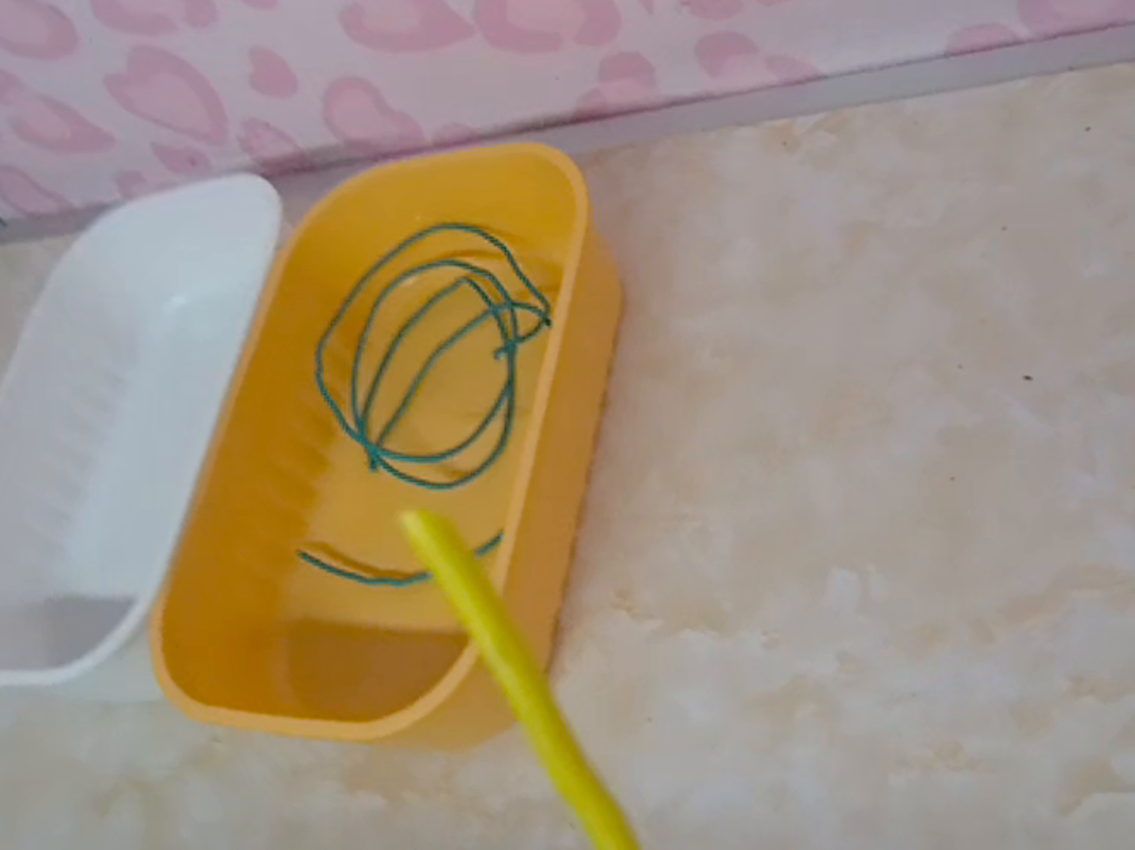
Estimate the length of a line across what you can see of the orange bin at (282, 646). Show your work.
Physical size ≈ 24.5 cm
Edges: (329, 738), (456, 154)
Apparent size = √((456 − 329)² + (738 − 154)²) = 598 px
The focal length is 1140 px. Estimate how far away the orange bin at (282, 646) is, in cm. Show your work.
Depth = focal length × physical size ÷ apparent size = 1140 × 24.5 ÷ 598 = 46.7 cm
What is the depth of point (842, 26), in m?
0.53
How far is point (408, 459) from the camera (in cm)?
51.7
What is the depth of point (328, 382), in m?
0.55
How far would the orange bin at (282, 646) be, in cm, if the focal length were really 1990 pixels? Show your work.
Depth = focal length × physical size ÷ apparent size = 1990 × 24.5 ÷ 598 = 81.5 cm
